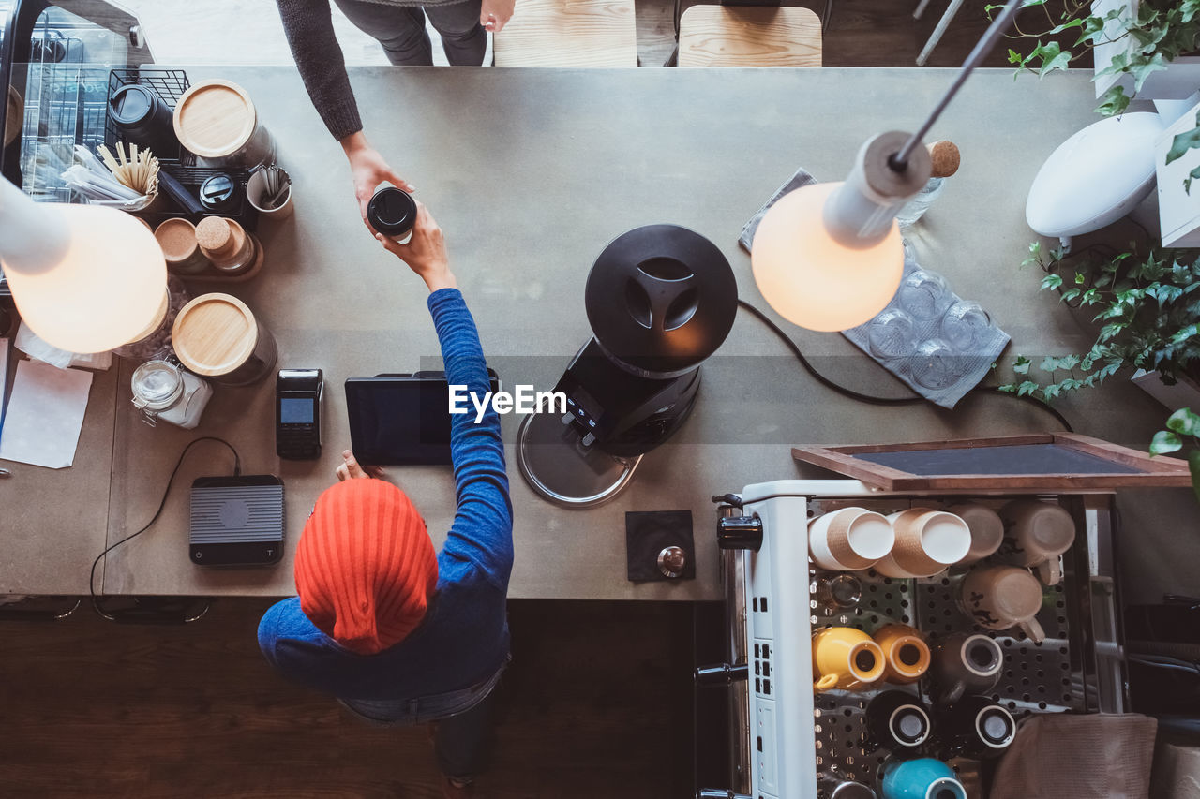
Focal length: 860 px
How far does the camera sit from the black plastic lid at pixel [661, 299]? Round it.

1.1 m.

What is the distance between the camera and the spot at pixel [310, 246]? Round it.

1.6 m.

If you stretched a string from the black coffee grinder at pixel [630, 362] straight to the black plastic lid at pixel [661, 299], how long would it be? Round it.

0.1 m.

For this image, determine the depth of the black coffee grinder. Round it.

1.2 m.

